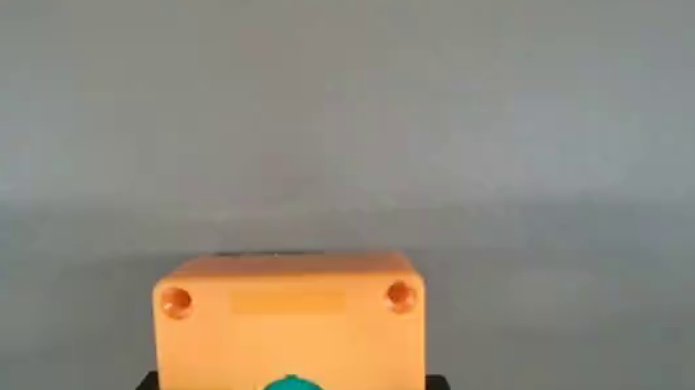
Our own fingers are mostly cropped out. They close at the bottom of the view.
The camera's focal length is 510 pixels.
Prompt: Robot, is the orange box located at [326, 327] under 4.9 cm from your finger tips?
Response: Yes.

